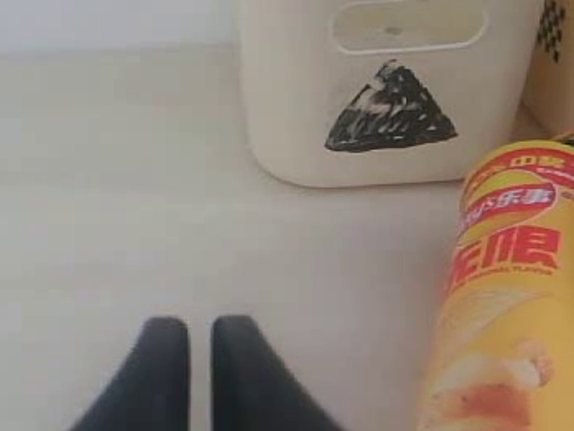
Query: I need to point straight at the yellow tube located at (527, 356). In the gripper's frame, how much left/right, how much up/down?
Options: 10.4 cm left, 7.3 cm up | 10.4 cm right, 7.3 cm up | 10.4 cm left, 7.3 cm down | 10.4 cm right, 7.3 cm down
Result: 10.4 cm right, 7.3 cm down
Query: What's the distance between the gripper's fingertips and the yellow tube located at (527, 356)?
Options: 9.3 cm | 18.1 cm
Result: 18.1 cm
